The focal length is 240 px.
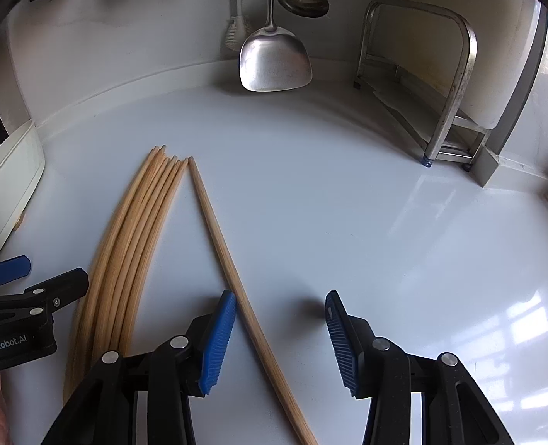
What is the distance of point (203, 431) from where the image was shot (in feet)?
0.26

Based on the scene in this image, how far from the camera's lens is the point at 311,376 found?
0.10m

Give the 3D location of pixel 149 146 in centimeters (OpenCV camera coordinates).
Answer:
(-13.4, -8.4, 22.4)

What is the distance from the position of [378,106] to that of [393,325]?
295mm

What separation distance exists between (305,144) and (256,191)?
7.7 centimetres

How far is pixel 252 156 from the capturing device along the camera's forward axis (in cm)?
20.3

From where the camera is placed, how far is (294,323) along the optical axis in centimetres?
11.8

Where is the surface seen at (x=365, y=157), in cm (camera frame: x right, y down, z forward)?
(8.5, -6.2, 20.5)

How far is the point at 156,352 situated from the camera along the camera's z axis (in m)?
0.06

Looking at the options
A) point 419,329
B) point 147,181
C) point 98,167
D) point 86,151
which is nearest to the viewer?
point 419,329

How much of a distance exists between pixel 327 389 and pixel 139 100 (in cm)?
46.1

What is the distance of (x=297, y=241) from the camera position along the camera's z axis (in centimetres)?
14.9

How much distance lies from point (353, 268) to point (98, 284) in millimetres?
163

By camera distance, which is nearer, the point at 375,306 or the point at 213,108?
the point at 375,306

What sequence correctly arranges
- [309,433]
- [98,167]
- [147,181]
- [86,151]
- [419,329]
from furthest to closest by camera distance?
[86,151] → [98,167] → [147,181] → [419,329] → [309,433]

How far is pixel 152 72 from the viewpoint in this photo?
1.003 feet

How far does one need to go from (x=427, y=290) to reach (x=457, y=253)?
5.0 cm

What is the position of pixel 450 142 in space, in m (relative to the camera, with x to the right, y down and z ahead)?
(0.191, -0.093, 0.198)

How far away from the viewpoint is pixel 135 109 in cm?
30.1

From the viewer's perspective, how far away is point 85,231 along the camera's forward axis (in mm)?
156

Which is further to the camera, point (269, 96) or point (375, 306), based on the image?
point (269, 96)

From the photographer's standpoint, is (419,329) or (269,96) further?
(269,96)

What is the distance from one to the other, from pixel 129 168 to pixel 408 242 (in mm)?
254
